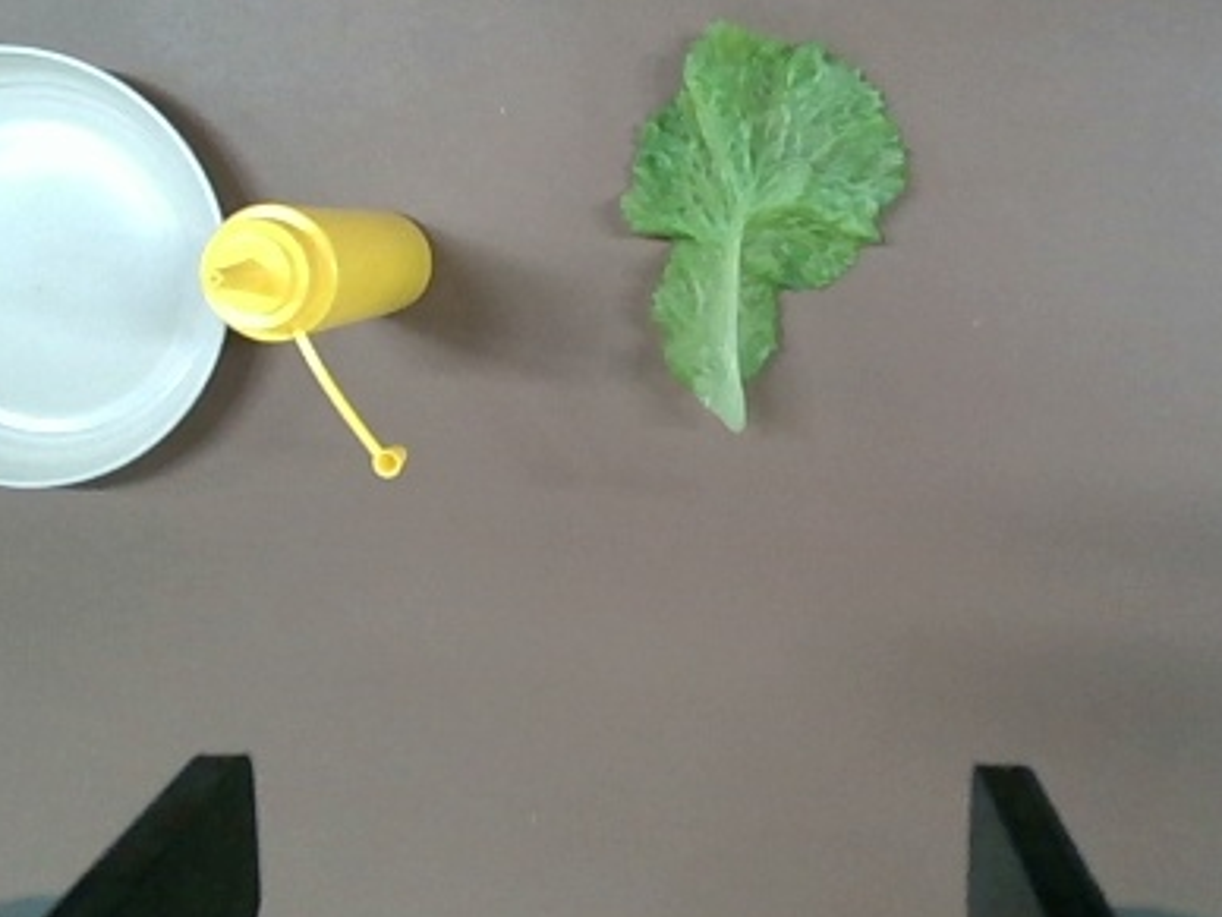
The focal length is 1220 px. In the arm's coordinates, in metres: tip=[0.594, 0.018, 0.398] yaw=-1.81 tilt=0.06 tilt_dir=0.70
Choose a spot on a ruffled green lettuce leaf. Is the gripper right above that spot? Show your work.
Ruffled green lettuce leaf: at (760, 187)
Spot straight below the gripper: (711, 412)
Offset right in the picture: about 0.022 m
Offset up in the picture: about 0.098 m
Picture right, in the arm's axes = (cos(yaw), sin(yaw)) = (cos(-1.81), sin(-1.81)) = (-0.237, -0.972)
Picture up, in the arm's axes = (-sin(yaw), cos(yaw)) = (0.972, -0.237)
Move = offset right * picture right + offset up * picture up = 0.022 * (-0.237, -0.972) + 0.098 * (0.972, -0.237) = (0.090, -0.045) m
Target = tip + move = (0.594, 0.018) + (0.090, -0.045) = (0.684, -0.027) m
Length of the move = sqrt(0.090^2 + (-0.045)^2) = 0.101 m
Lined up (within 0.02 m)? 0.101 >= 0.02, so no
